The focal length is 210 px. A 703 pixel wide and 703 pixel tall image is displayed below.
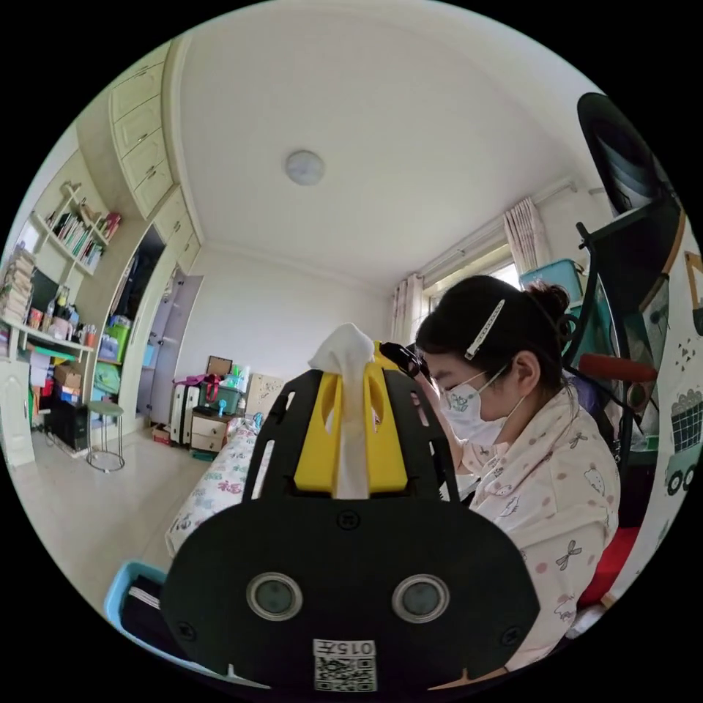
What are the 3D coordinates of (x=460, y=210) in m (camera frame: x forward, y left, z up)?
(2.134, -1.449, 2.022)

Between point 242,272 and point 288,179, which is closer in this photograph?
point 288,179

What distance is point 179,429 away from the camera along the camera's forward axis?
2.202 meters

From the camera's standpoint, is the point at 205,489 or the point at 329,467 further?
the point at 205,489

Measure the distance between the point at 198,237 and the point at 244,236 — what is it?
38.44 inches

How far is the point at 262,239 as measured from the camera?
10.090ft

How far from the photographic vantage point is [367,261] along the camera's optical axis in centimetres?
355.6

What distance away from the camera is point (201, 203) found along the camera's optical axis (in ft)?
6.866

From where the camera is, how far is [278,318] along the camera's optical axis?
11.542ft

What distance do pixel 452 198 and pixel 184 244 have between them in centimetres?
413.5

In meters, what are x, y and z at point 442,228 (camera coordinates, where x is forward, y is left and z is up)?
(2.525, -1.323, 1.951)

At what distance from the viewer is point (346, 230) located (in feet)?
9.330

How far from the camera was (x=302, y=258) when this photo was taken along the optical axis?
3.599 metres

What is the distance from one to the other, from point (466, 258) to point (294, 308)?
10.187ft

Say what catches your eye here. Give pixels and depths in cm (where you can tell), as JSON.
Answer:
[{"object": "bed", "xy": [220, 483], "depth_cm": 85.5}, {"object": "person", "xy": [541, 469]}, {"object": "hair clip", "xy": [485, 329]}, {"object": "white short sleeve", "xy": [344, 359]}, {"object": "round stool", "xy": [104, 436]}]

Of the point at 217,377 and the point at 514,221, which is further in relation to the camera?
the point at 217,377

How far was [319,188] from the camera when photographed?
210.5cm

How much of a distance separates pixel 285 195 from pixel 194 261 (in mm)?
2237
